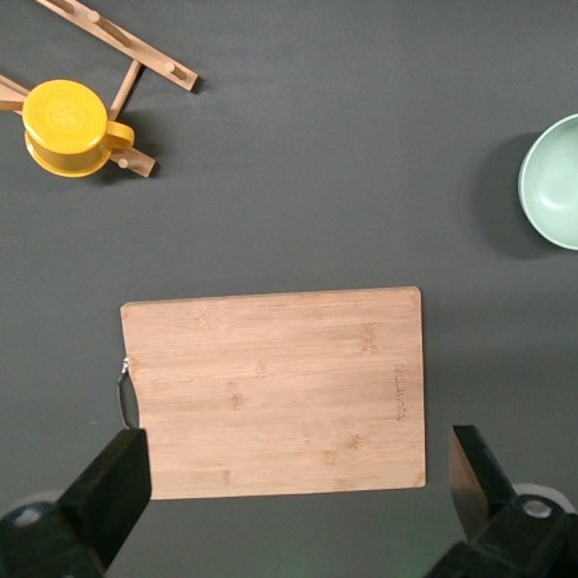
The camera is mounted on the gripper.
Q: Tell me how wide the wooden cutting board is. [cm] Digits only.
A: 32.6
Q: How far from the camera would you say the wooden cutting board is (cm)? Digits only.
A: 58.5
